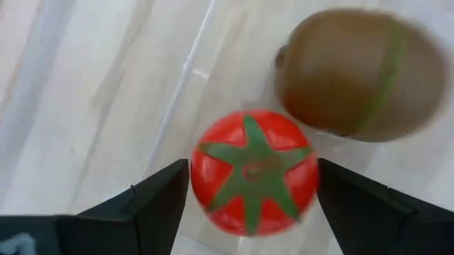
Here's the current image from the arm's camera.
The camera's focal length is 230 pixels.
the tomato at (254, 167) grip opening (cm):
5
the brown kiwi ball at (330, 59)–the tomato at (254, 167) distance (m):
0.05
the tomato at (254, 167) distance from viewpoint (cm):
8
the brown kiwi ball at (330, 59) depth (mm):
77
